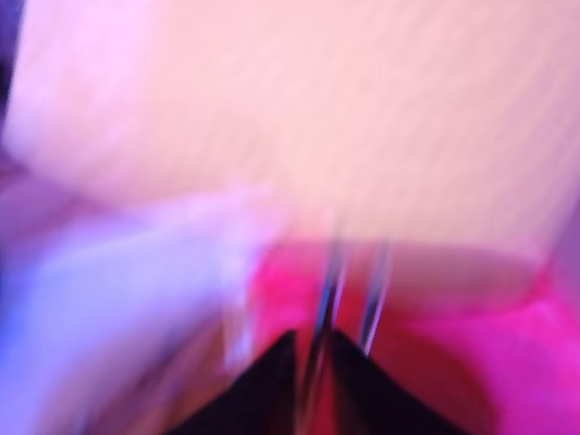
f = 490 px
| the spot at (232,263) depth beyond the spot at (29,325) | 36 mm |
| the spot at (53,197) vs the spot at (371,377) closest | The spot at (371,377) |
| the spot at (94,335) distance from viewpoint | 210 mm |
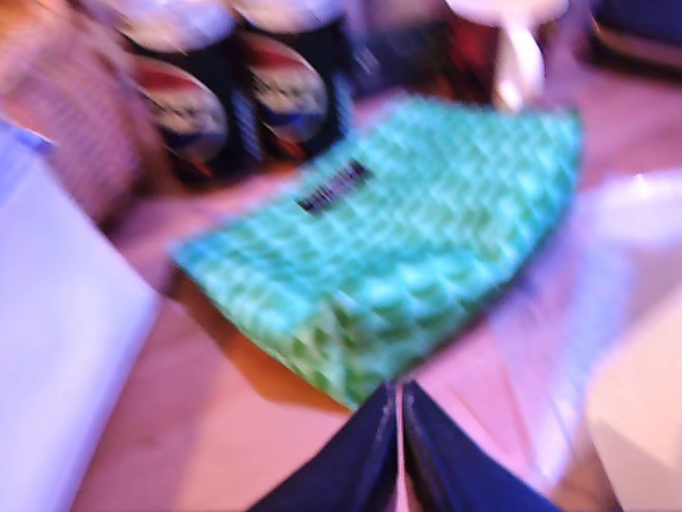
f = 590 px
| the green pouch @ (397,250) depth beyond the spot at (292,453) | 55 mm |
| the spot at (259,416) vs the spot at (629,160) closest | The spot at (259,416) |
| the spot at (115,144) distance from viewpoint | 369 mm |
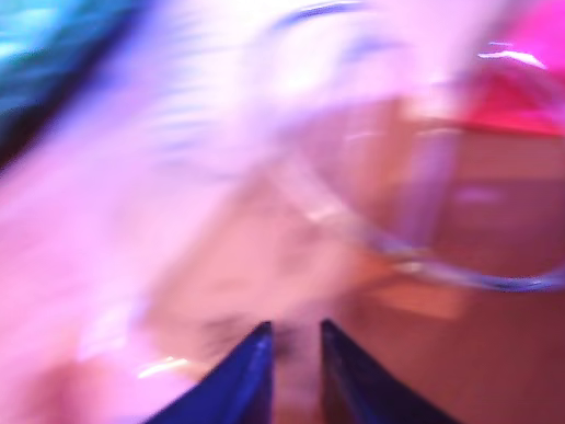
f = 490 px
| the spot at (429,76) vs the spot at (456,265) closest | The spot at (456,265) |
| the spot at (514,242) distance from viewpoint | 171 mm |
